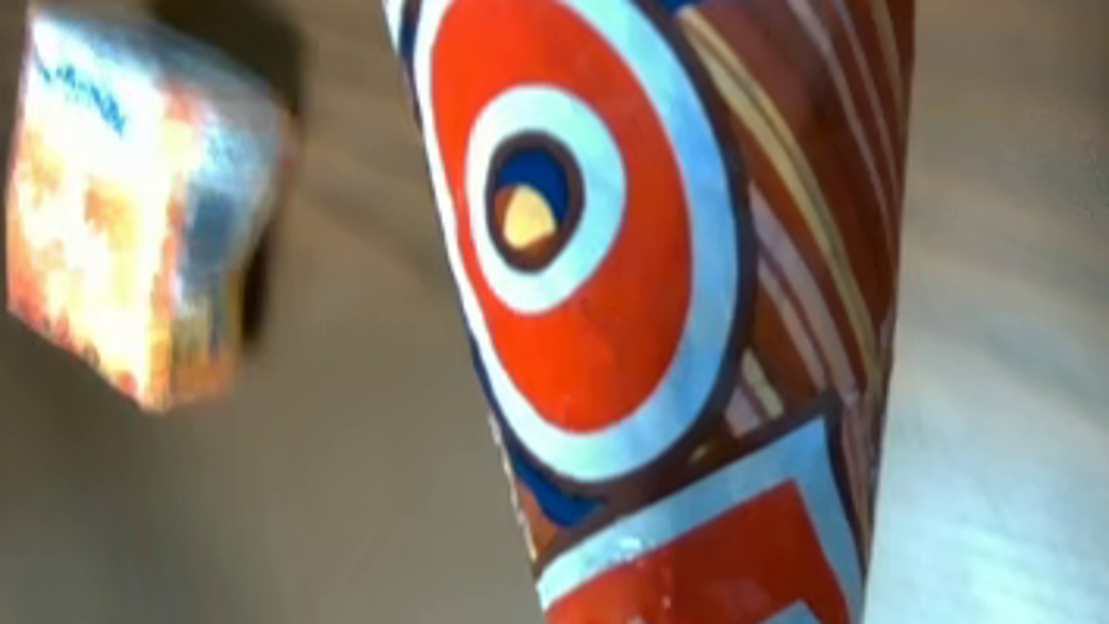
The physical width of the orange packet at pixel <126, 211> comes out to 58 mm.
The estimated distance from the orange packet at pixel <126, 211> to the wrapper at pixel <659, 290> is 203 mm.
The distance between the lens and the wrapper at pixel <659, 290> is 57 mm.
